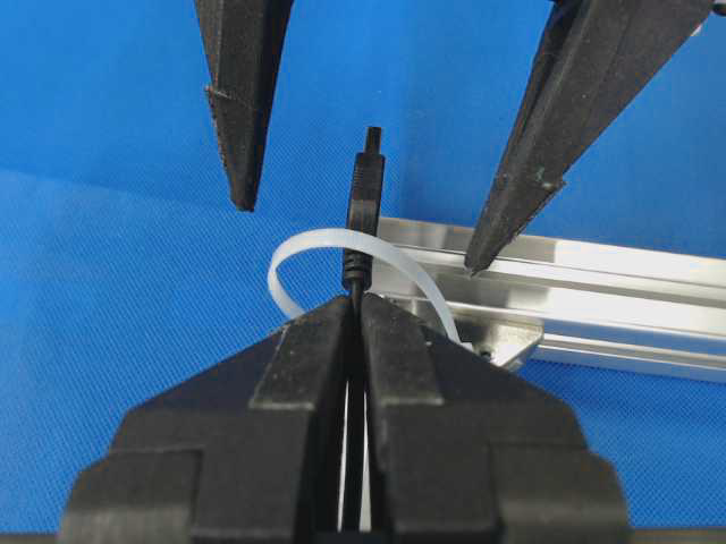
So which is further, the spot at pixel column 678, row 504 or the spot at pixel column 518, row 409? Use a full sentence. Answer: Of the spot at pixel column 678, row 504 and the spot at pixel column 518, row 409, the one sitting further away is the spot at pixel column 678, row 504.
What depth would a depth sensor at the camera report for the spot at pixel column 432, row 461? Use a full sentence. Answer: From the lens, the spot at pixel column 432, row 461 is about 3.0 inches away.
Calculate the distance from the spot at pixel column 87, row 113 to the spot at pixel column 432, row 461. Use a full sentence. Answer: In the real scene, the spot at pixel column 87, row 113 and the spot at pixel column 432, row 461 are separated by 9.4 inches, point to point.
